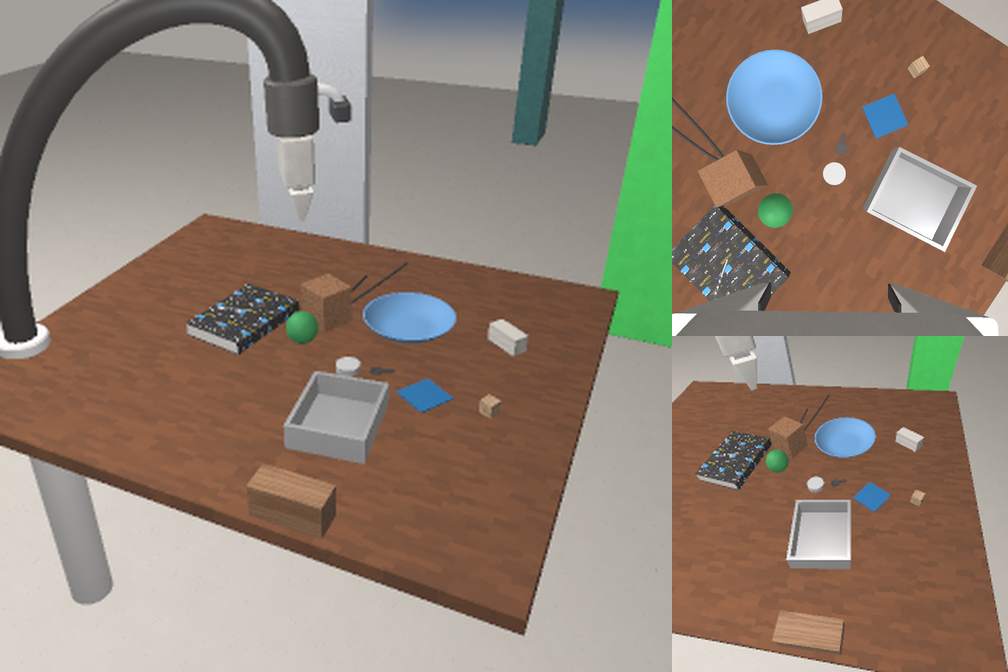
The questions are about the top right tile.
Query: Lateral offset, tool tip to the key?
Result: Right 2.5 cm.
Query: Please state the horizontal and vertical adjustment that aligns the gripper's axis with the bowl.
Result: Left 10.0 cm, up 20.4 cm.
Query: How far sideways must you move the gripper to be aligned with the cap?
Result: Right 1.0 cm.
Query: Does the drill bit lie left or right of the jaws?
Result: Left.
